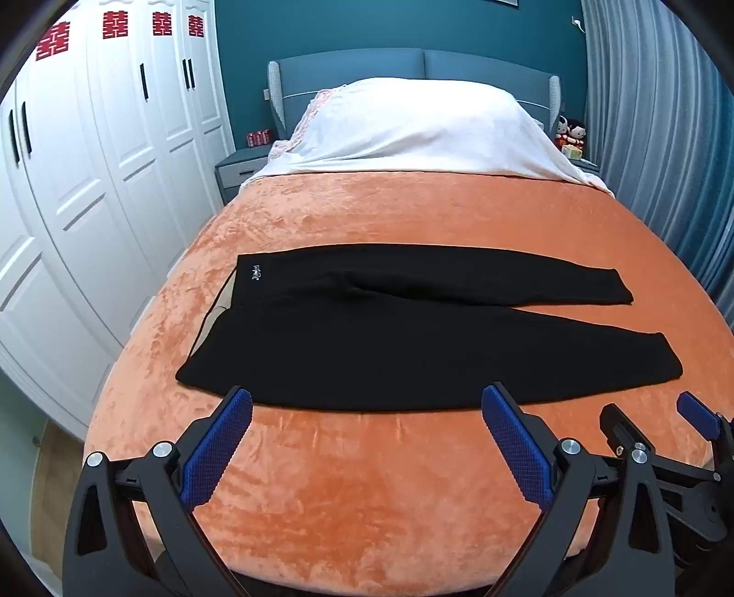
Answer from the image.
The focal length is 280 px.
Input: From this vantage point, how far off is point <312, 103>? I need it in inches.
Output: About 47.1 in.
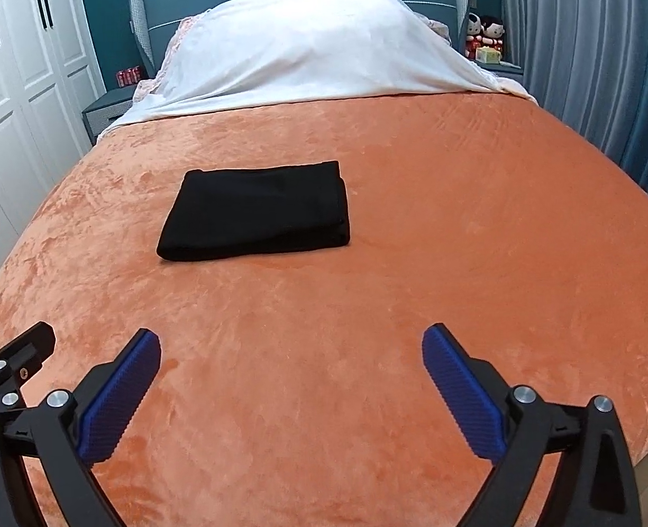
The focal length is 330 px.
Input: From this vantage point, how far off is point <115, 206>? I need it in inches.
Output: About 23.6 in.
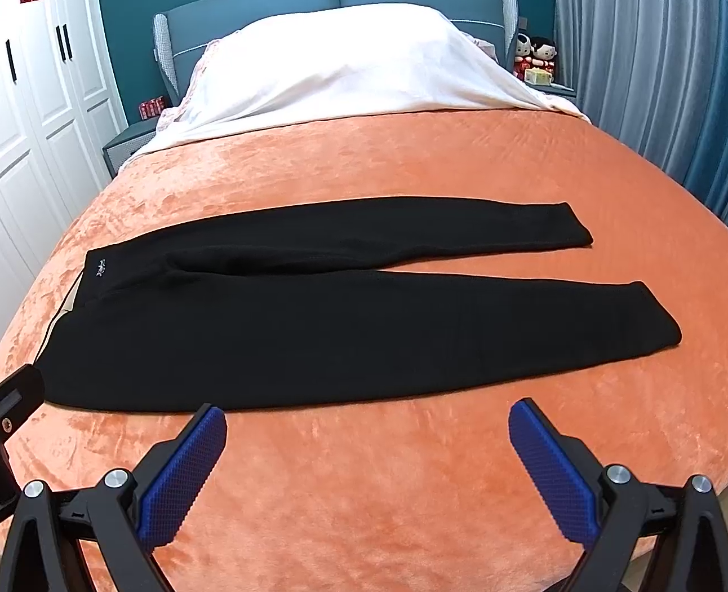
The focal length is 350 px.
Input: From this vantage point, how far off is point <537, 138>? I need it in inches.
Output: About 31.6 in.
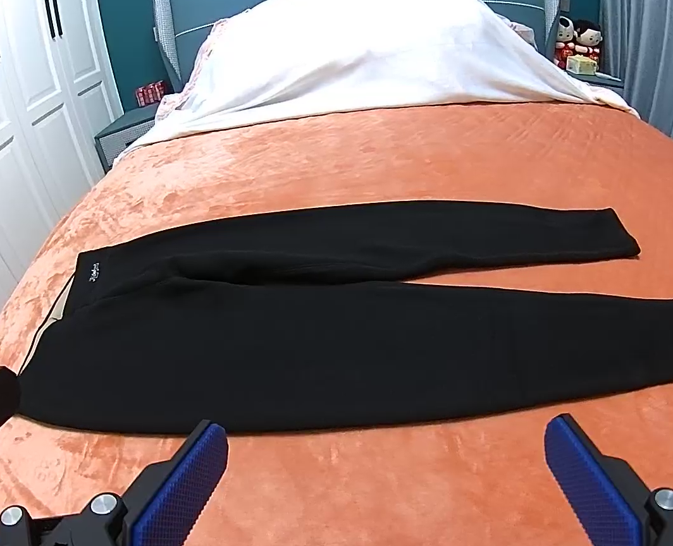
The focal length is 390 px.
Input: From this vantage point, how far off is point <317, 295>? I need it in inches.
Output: About 16.6 in.
